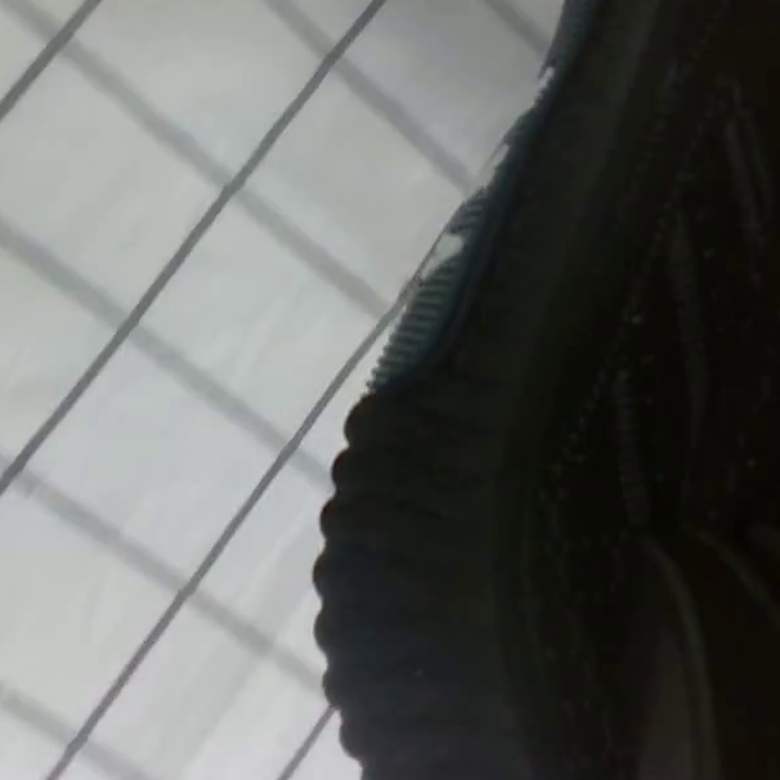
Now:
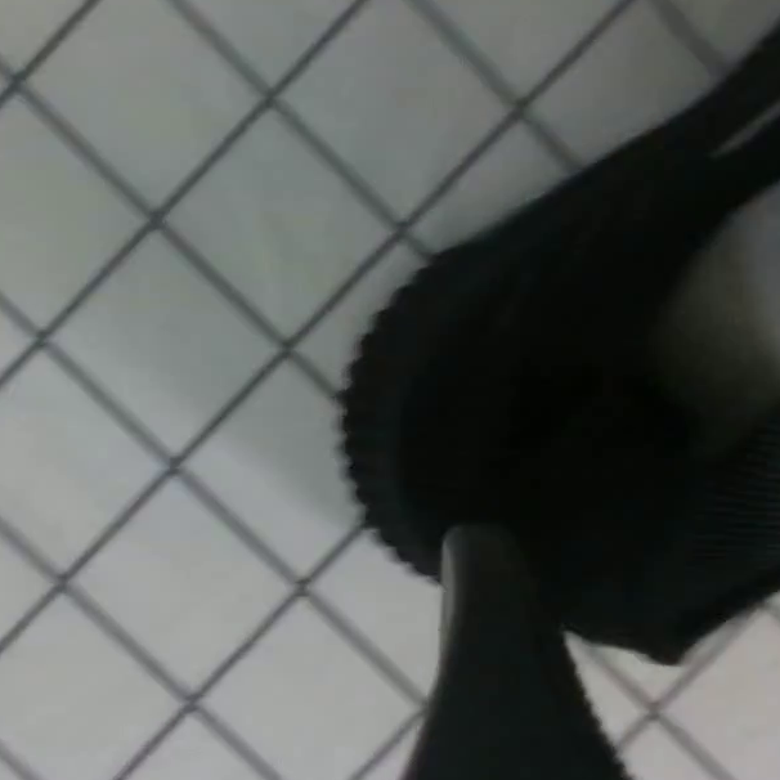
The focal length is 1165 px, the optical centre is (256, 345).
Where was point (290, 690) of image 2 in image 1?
out of view
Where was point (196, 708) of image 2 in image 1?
out of view
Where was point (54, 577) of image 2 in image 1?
out of view
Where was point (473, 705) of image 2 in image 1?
on the gripper
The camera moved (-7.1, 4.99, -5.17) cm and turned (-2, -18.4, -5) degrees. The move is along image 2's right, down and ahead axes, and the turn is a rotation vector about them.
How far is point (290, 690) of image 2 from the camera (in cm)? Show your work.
In image 1: out of view, so can't triangulate
Depth by eye ≈ 31.0 cm
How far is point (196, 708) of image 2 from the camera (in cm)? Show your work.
In image 1: out of view, so can't triangulate
Depth by eye ≈ 30.9 cm
